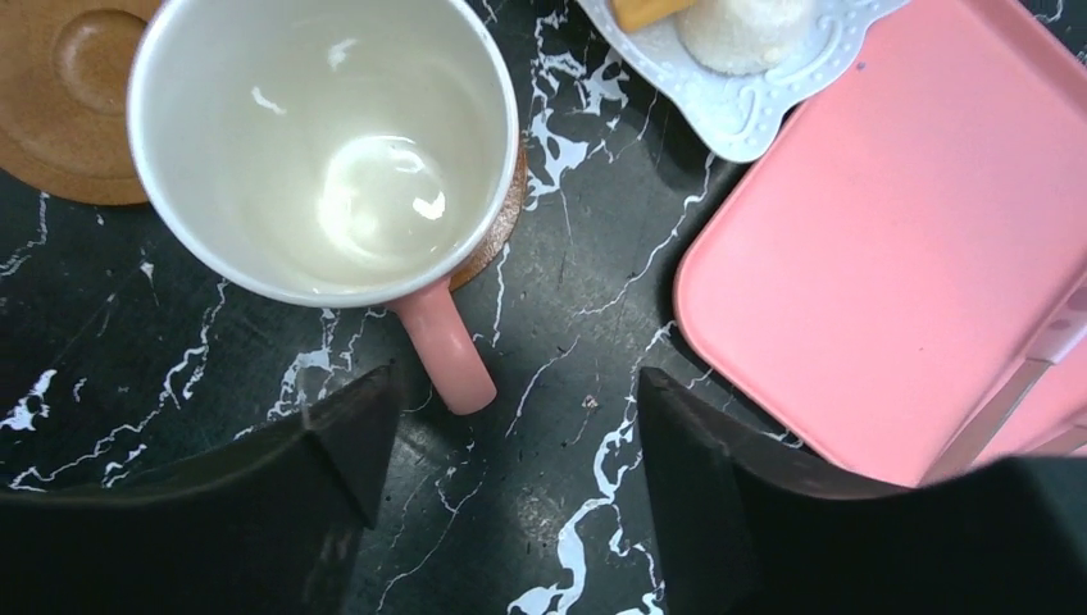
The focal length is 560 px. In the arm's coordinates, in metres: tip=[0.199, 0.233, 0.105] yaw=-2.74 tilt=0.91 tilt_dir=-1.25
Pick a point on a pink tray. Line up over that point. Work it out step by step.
Pink tray: at (885, 262)
Where the gripper would land: (502, 360)
Gap right in the picture ≈ 0.178 m
Gap up in the picture ≈ 0.044 m
Picture right, in the arm's axes = (cos(yaw), sin(yaw)) = (cos(-2.74), sin(-2.74)) = (-0.920, -0.391)
Picture up, in the arm's axes = (-sin(yaw), cos(yaw)) = (0.391, -0.920)
Move = gap right × picture right + gap up × picture up = 0.178 × (-0.920, -0.391) + 0.044 × (0.391, -0.920) = (-0.147, -0.110) m
New position = tip + move = (0.199, 0.233) + (-0.147, -0.110) = (0.052, 0.123) m
Distance to move = √((-0.147)² + (-0.110)²) = 0.184 m
Already lined up (within 0.02 m)? 0.184 ≥ 0.02, so no
